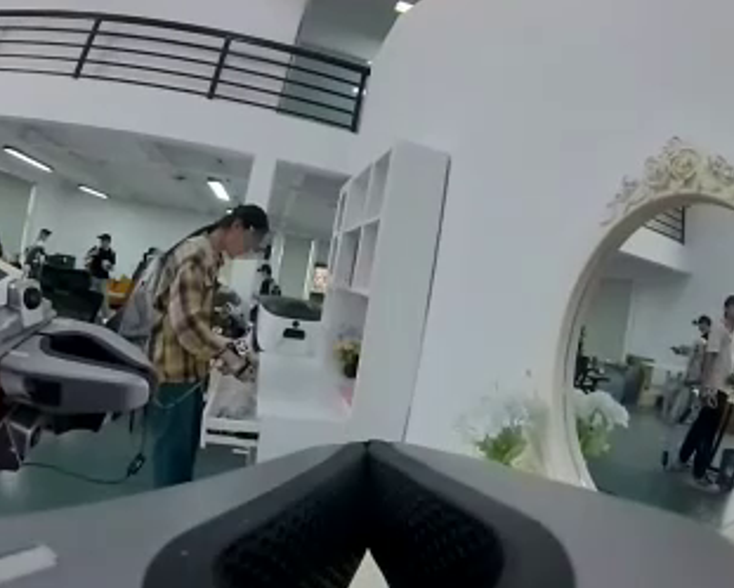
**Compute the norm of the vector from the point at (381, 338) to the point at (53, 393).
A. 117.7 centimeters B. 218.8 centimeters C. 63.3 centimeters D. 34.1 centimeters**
A

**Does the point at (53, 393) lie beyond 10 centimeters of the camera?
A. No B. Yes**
B

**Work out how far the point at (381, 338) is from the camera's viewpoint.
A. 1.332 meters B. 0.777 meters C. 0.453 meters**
A

